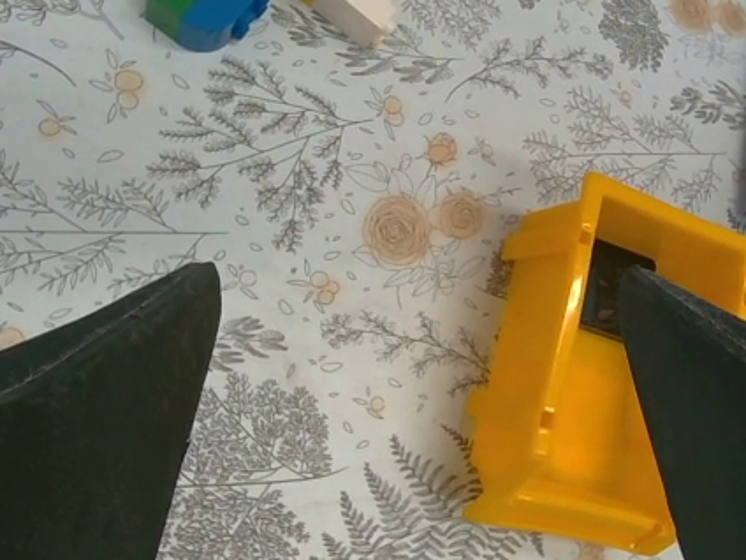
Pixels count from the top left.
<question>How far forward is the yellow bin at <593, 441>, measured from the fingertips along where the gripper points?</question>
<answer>7.1 cm</answer>
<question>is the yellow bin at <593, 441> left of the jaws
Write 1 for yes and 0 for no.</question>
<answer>0</answer>
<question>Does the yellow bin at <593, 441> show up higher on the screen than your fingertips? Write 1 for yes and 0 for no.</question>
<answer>0</answer>
